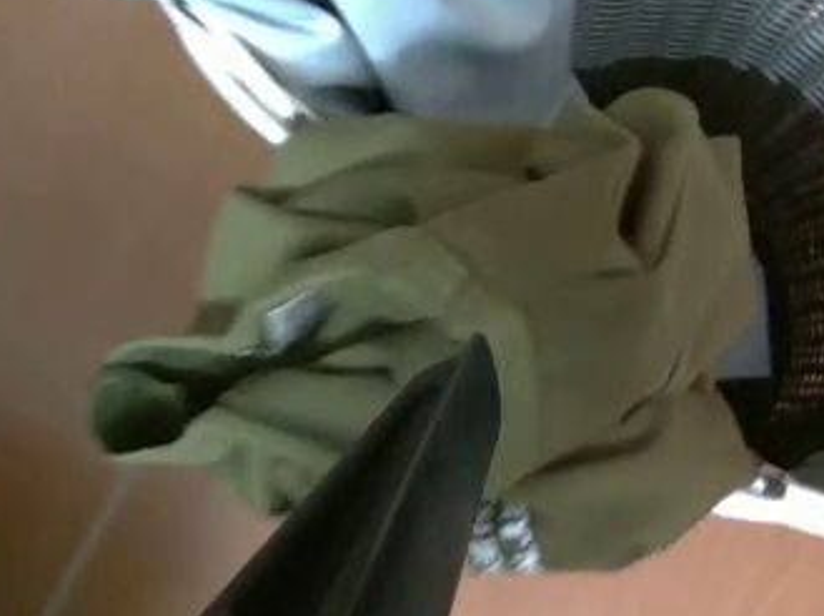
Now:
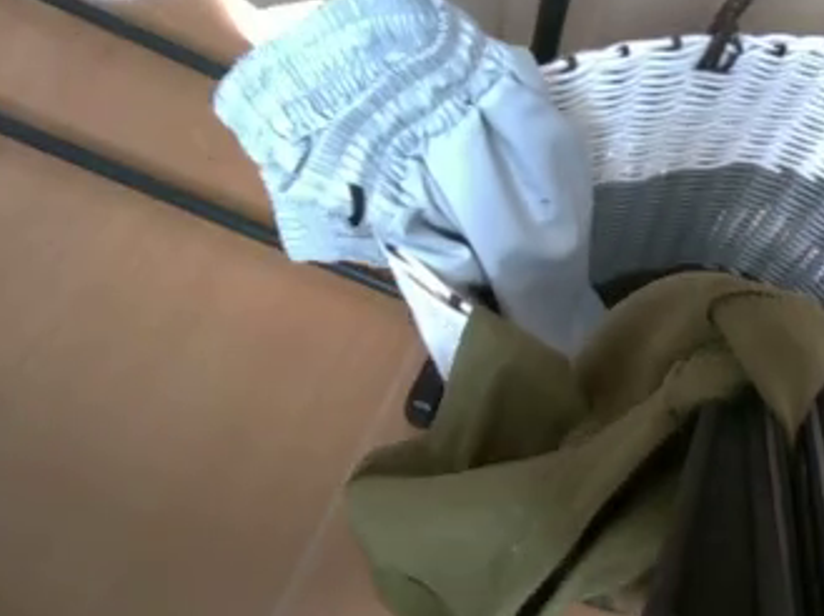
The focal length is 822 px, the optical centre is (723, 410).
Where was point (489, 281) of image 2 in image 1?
[379, 82]
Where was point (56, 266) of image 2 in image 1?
out of view
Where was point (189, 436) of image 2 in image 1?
[13, 212]
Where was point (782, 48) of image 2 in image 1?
out of view
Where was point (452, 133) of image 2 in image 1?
out of view
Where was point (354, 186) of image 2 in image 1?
out of view
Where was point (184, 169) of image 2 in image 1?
out of view
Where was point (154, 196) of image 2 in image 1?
out of view
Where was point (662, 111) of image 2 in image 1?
out of view
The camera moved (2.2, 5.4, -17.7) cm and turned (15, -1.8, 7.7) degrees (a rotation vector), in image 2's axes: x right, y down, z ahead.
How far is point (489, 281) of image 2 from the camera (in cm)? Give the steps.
Match in image 1: (379, 82)
Lens distortion: small
Without the rotation = (379, 82) rotated by (-15, 1.8, -7.7) degrees = (404, 357)
Disparity in x = 404 − 489 = -85 px
Pixels from centre = 404 − 723 = -319 px
Depth = (focal length × move right − pixels from centre × move ahead) ÷ disparity = (822 × 2.2 − (-319) × (-17.7)) ÷ (-85) = (1808.4 − 5646.3) ÷ (-85) = -3837.9 ÷ (-85) = 45.2 cm
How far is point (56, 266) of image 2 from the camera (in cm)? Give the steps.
Match in image 1: out of view, so can't triangulate
Depth ≈ 76.7 cm
